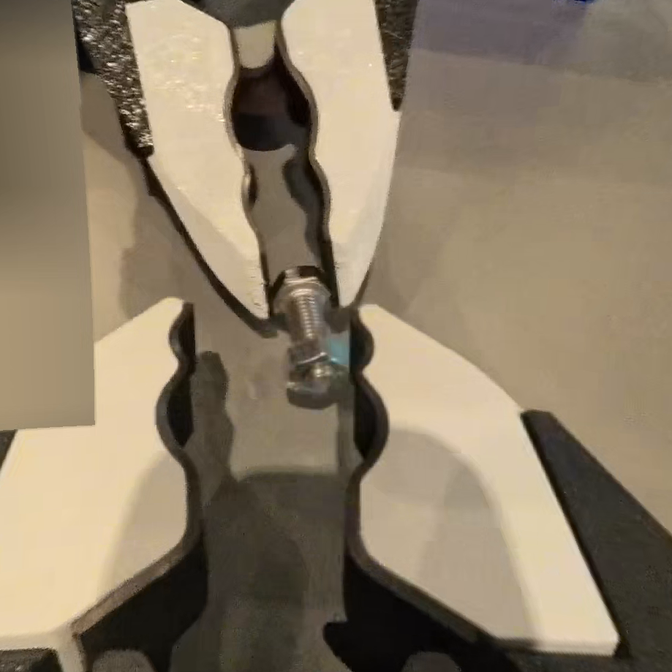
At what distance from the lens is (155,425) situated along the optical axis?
3.40 inches

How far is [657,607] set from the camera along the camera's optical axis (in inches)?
2.65

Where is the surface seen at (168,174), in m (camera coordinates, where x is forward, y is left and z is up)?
(0.160, 0.048, 0.044)

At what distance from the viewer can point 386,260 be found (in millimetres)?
227

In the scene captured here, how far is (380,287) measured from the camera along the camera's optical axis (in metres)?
0.218

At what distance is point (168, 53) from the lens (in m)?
0.160

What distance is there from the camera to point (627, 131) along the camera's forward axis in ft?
1.042

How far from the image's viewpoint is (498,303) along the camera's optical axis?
8.99 inches

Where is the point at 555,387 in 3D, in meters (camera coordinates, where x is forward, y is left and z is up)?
(0.212, -0.073, -0.019)

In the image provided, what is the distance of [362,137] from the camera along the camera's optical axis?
16.7cm

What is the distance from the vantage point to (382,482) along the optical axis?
80mm
